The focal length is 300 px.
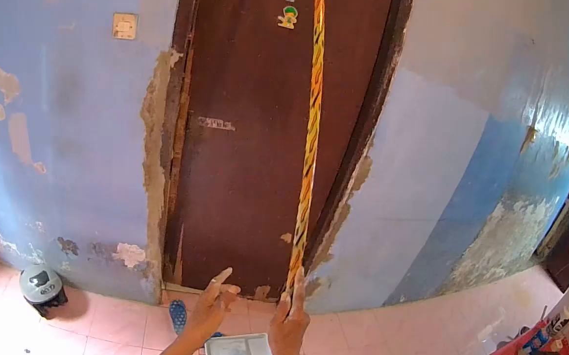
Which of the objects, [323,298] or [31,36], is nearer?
[31,36]

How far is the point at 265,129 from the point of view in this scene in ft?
4.058

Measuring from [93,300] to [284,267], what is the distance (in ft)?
3.567

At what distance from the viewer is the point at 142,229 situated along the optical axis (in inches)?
48.04

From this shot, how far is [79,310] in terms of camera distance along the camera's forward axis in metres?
1.230

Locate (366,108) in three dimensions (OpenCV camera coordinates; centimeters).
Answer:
(33.6, -26.5, 116.4)

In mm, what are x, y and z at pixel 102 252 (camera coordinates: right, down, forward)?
(-853, 393, 1236)

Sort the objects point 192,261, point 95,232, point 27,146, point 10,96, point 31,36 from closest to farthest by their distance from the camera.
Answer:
point 31,36 → point 10,96 → point 27,146 → point 95,232 → point 192,261

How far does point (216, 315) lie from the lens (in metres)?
0.464

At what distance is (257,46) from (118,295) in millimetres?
1457

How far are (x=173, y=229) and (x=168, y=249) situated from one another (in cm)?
16.2

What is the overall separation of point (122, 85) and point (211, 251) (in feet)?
3.204

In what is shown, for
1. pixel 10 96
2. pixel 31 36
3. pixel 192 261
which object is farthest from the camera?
pixel 192 261

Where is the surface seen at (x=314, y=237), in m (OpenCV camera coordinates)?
(0.153, 0.296, 1.474)

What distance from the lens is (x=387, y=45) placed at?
1042 millimetres

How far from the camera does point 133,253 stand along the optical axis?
4.190 feet

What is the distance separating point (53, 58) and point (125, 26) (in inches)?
12.10

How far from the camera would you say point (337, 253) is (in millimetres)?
1509

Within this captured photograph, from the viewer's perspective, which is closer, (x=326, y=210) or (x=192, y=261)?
(x=326, y=210)

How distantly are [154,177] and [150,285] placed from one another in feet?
2.300

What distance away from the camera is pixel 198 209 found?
4.661ft

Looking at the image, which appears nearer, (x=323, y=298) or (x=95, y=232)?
(x=95, y=232)

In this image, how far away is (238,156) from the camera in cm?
129.2
